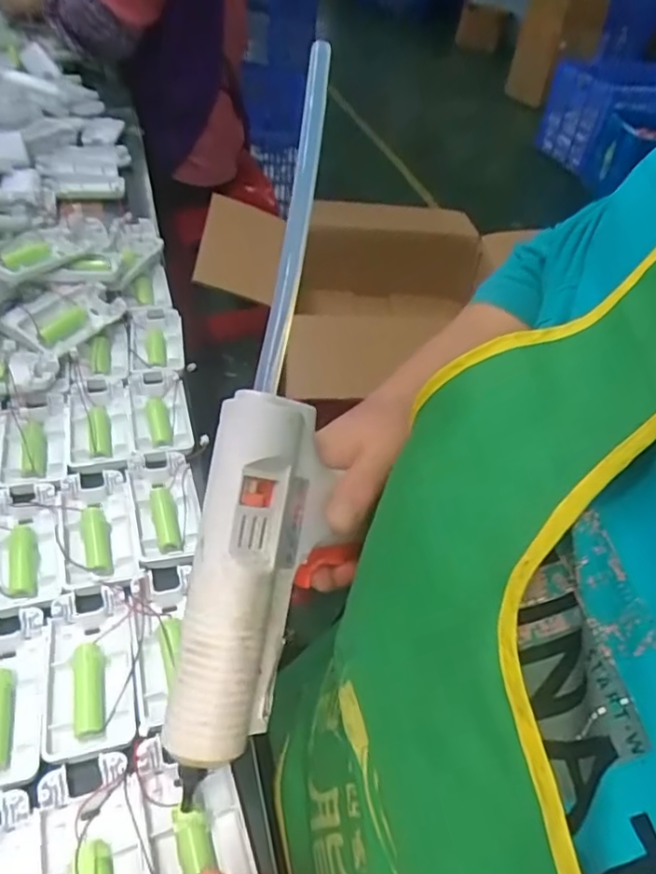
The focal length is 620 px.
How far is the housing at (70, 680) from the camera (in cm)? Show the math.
Edge pixels: (72, 594), (72, 763)
Actual span ≈ 9.4 cm
Span in pixels = 763 - 594 = 169 px
Depth = focal length * actual span / span in pixels = 620 * 9.4 / 169 = 34.5 cm
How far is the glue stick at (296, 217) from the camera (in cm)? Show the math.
Edge pixels: (327, 41), (267, 392)
Actual span ≈ 18.1 cm
Span in pixels = sqrt((327 - 267)^2 + (392 - 41)^2) = 356 px
Depth = focal length * actual span / span in pixels = 620 * 18.1 / 356 = 31.5 cm
